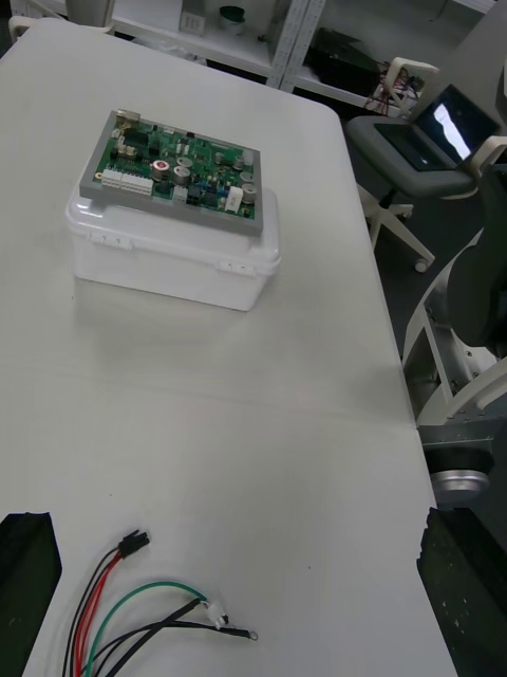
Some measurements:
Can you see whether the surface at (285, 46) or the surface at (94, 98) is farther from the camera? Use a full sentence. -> Measured from the camera, the farther of the surface at (285, 46) and the surface at (94, 98) is the surface at (285, 46).
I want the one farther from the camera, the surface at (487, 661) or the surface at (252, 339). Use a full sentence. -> Given the surface at (487, 661) and the surface at (252, 339), the farther one from the lens is the surface at (252, 339).
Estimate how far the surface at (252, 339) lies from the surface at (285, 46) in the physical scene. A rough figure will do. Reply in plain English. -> Straight-line distance, the surface at (285, 46) to the surface at (252, 339): 249 cm.
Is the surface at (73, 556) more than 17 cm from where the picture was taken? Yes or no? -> Yes.
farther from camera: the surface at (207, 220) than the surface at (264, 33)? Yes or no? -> No.
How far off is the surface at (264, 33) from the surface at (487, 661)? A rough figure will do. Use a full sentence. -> The actual distance between the surface at (487, 661) and the surface at (264, 33) is close to 313 cm.
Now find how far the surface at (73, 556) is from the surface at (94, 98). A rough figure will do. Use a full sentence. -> Taking depth into account, the surface at (94, 98) and the surface at (73, 556) are 77 cm apart.
